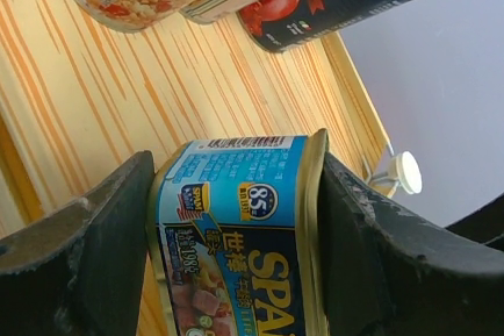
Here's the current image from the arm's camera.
Operator: Estimate the distance from the fingertips to the rectangular tin @ [235, 294]. [millimeters] Roughly is fine. Number only.
Robot: 41
